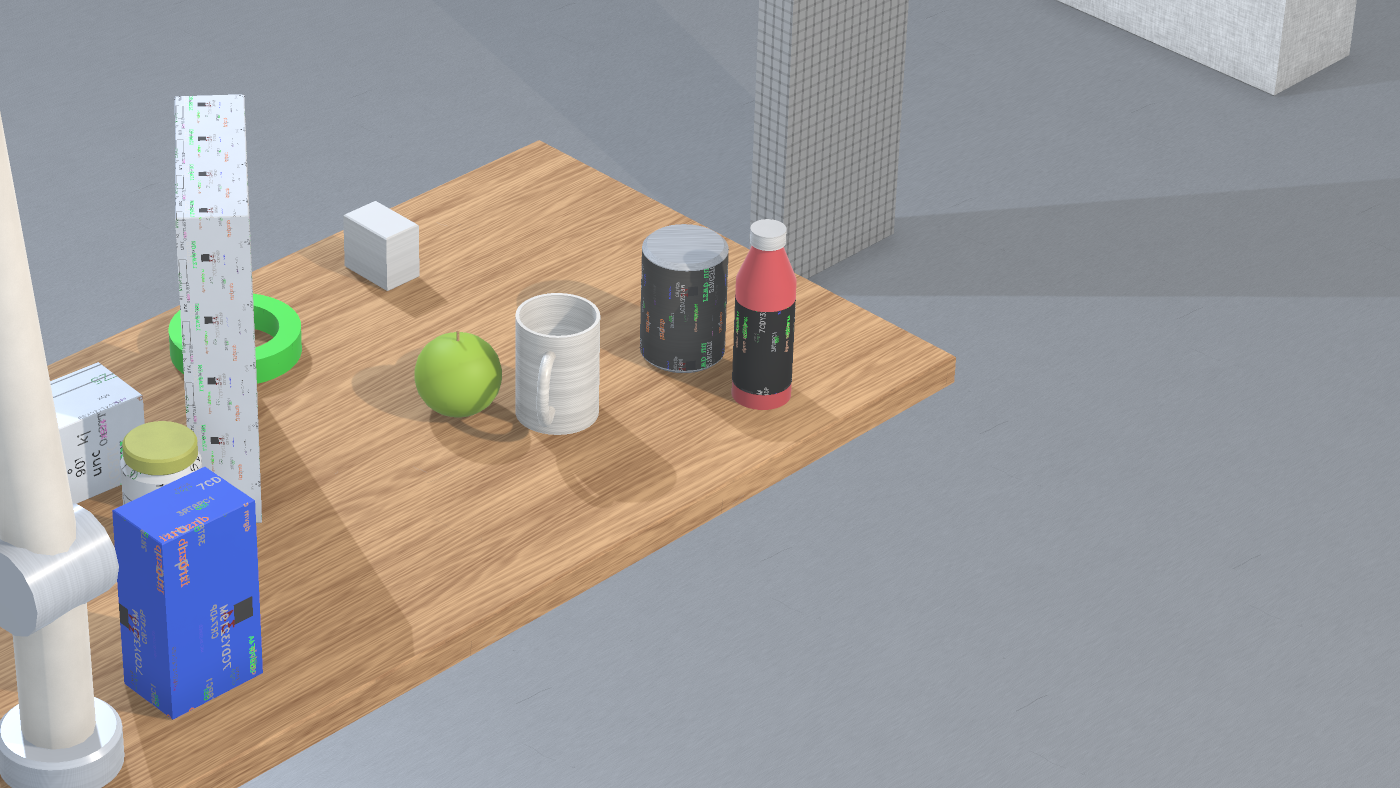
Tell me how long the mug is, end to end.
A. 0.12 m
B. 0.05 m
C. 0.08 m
A

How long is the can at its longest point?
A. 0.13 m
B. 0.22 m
A

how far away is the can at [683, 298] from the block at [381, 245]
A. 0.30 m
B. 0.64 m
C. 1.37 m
A

